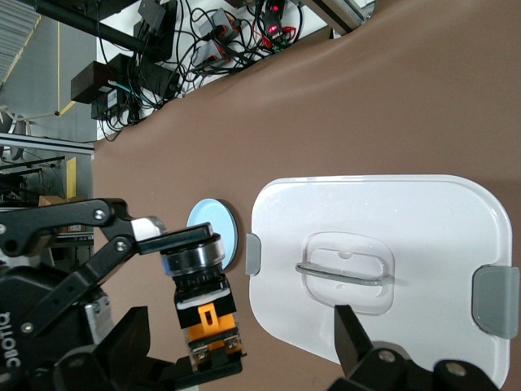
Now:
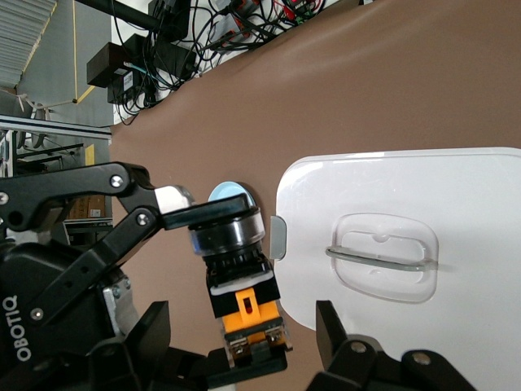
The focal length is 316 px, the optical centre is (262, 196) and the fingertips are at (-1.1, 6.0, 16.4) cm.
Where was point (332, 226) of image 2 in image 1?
[302, 244]
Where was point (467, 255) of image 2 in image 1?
[419, 271]
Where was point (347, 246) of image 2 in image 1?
[315, 262]
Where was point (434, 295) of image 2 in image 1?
[391, 307]
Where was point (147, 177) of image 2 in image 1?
[126, 209]
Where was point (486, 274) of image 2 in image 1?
[434, 288]
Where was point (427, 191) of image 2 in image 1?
[385, 213]
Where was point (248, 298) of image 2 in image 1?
[209, 311]
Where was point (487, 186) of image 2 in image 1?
[434, 209]
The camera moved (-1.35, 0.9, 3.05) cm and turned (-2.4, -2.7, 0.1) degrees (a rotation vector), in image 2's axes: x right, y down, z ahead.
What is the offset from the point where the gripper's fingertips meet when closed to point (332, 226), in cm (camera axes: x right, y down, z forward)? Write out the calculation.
In image 1: (302, 244)
Lens distortion: small
Without the rotation = (302, 244) rotated by (2.4, 2.7, -0.1) degrees = (317, 231)
Shift in x = 317 - 332 = -15 px
Pixels from centre = 317 - 262 = 55 px
Depth = (focal length × move right - pixels from centre × move ahead) / shift = (316 × (-1.35) - 55 × 3.05) / (-15) = (-426.6 - 167.75) / (-15) = -594.35 / (-15) = 39.6 cm
Right of the camera = (x - centre x) × depth / focal length = (332 - 262) × 39.6 / 316 = 8.8 cm
Down from the camera = (y - centre y) × depth / focal length = (226 - 196) × 39.6 / 316 = 3.8 cm
Offset = (right, down, depth) - fingertips = (8.8, 3.8, 39.6) - (-1.1, 6.0, 16.4) = (9.9, -2.2, 23.2) cm
Between the fingers? no
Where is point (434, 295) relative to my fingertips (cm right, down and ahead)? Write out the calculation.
In image 1: (391, 307)
Lens distortion: small
Without the rotation = (391, 307) rotated by (2.4, 2.7, -0.1) degrees = (407, 294)
Shift in x = 407 - 434 = -27 px
Pixels from centre = 407 - 262 = 145 px
Depth = (focal length × move right - pixels from centre × move ahead) / shift = (316 × (-1.35) - 145 × 3.05) / (-27) = (-426.6 - 442.25) / (-27) = -868.85 / (-27) = 32.2 cm
Right of the camera ≈ 17.7 cm
Down from the camera ≈ 10.1 cm
Offset = (right, down, depth) - fingertips = (17.7, 10.1, 32.2) - (-1.1, 6.0, 16.4) = (18.8, 4.1, 15.8) cm
Between the fingers? no
